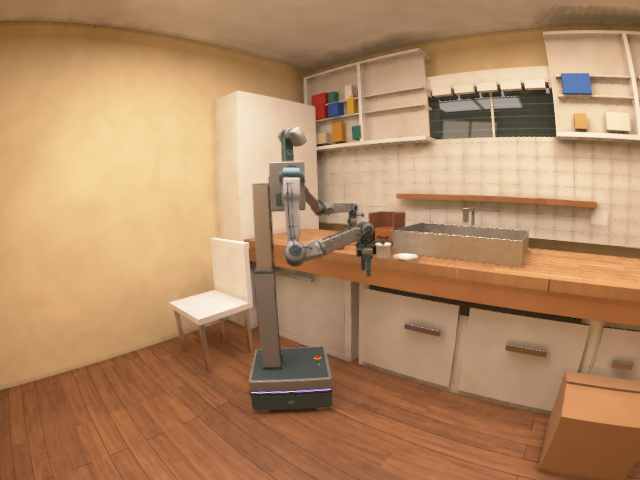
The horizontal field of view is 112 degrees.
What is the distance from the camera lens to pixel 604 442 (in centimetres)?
89.8

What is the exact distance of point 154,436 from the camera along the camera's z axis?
1554mm

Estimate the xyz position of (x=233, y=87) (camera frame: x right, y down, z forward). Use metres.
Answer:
(-0.939, -1.655, 3.207)

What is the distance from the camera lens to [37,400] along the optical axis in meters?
1.61

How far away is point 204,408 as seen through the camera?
1.89 m

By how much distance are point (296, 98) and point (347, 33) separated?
4.055 ft

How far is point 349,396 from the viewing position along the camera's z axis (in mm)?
2052

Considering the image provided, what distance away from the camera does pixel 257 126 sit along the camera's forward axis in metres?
3.04

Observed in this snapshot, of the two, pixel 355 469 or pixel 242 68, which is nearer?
pixel 355 469

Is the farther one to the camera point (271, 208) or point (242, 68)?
point (242, 68)

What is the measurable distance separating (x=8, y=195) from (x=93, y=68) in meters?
1.26

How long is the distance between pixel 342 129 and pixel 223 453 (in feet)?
10.77

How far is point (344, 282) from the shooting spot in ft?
8.00

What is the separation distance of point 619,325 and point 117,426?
3.06 m

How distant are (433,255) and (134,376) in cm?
244.9

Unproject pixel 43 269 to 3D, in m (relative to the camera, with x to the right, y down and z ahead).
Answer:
(-2.202, 0.235, 1.948)

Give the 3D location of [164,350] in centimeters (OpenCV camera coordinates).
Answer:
(-143.1, 101.7, 266.4)

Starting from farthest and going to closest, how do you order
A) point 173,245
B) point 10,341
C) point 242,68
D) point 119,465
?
point 242,68, point 173,245, point 10,341, point 119,465

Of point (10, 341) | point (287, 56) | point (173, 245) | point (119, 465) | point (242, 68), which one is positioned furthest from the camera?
point (287, 56)

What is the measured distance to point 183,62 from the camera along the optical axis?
8.891 ft

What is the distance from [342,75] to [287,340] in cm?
297.6

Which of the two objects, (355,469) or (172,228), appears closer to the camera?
(355,469)

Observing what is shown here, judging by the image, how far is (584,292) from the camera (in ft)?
4.25
